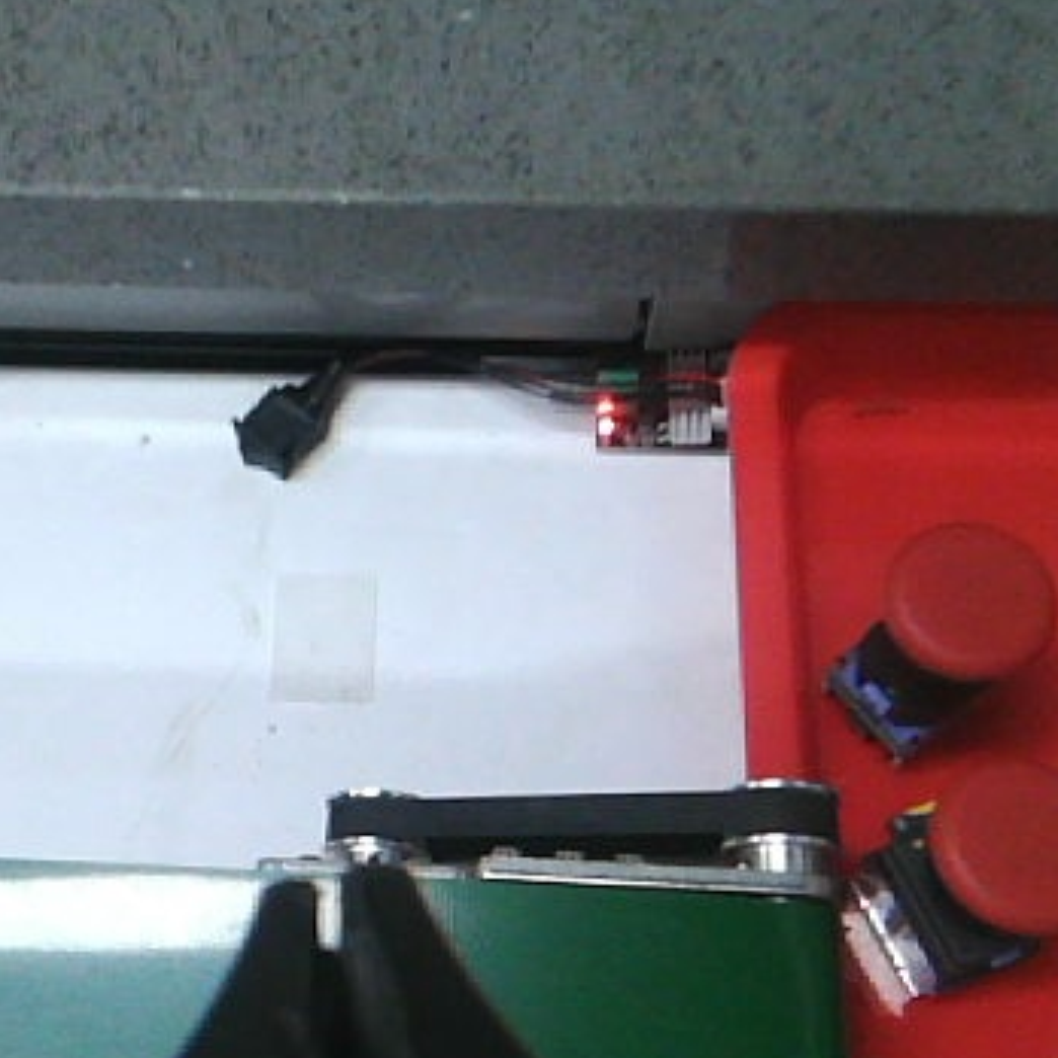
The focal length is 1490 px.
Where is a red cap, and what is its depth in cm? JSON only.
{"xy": [1019, 843], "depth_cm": 31.7}
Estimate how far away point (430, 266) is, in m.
0.403
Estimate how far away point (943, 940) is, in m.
0.348
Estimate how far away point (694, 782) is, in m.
0.407
